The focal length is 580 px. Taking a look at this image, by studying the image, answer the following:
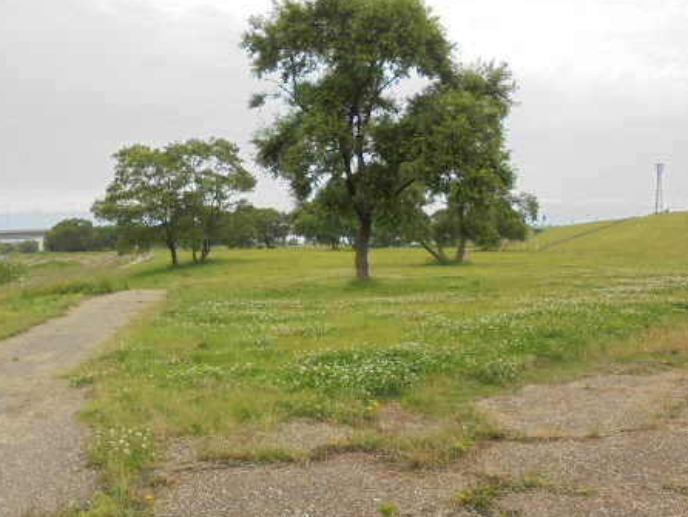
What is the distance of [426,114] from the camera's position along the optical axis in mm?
30860

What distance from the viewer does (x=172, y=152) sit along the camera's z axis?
61072mm

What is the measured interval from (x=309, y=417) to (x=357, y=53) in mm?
24326

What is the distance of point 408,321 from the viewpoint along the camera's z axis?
18787 millimetres

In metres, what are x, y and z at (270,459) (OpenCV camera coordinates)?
(-0.93, 2.55, 7.14)

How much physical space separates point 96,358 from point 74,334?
5868 mm

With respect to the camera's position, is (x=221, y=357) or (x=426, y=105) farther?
(x=426, y=105)

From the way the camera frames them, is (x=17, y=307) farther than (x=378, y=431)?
Yes

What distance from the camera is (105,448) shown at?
732cm

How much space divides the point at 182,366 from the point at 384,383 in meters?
5.04

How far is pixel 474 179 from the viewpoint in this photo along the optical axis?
95.2ft

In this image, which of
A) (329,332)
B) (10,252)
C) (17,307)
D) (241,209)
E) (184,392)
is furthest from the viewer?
(241,209)

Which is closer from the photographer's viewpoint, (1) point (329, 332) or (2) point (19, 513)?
(2) point (19, 513)

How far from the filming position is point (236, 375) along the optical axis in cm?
1164

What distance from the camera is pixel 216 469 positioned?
687cm

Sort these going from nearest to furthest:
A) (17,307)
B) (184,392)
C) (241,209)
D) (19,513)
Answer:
(19,513) < (184,392) < (17,307) < (241,209)

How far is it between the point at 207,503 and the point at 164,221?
5803cm

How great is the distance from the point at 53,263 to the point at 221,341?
69921 mm

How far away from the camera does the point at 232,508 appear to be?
5860mm

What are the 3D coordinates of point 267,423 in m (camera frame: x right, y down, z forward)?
(-1.14, 2.46, 8.41)

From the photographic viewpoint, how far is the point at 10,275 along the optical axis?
47831 mm

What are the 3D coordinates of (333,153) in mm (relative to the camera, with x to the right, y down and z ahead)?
(-613, -5733, 32350)

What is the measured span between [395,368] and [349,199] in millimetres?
23315
